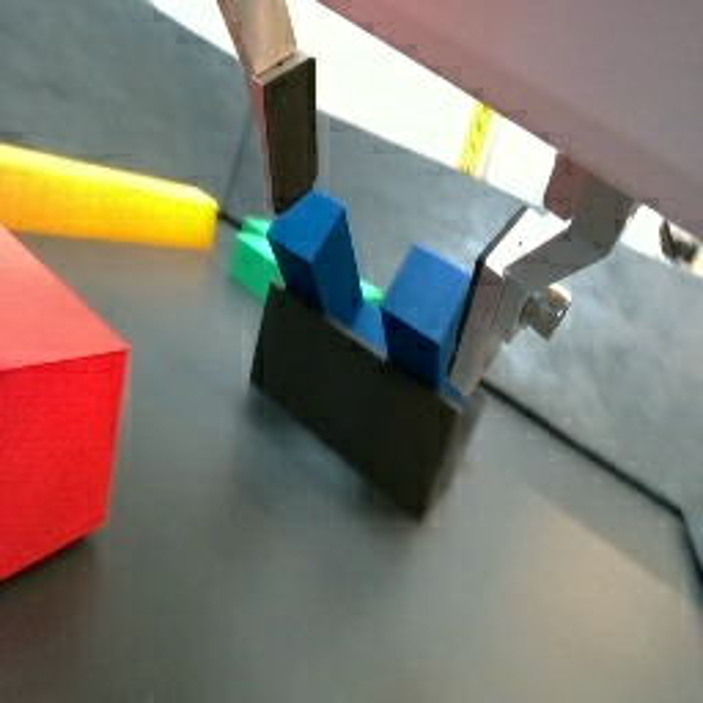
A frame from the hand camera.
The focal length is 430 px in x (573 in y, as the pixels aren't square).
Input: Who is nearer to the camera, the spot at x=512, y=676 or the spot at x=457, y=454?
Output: The spot at x=512, y=676
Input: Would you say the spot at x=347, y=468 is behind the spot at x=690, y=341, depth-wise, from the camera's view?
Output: No
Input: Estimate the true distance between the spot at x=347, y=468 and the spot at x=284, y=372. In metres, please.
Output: 0.056 metres
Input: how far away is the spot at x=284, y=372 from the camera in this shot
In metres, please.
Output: 0.248 metres
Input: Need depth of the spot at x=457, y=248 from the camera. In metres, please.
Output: 0.490 metres
